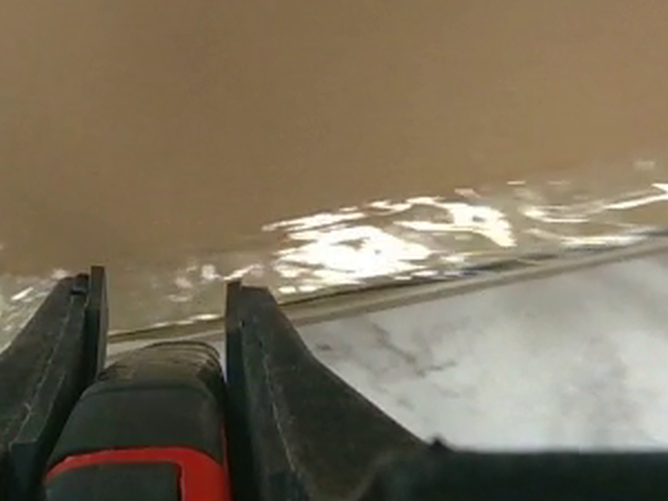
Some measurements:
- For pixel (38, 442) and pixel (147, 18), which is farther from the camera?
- Pixel (147, 18)
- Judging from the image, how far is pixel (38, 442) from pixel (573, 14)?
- 214 millimeters
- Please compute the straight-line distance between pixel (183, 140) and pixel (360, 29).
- 62 millimeters
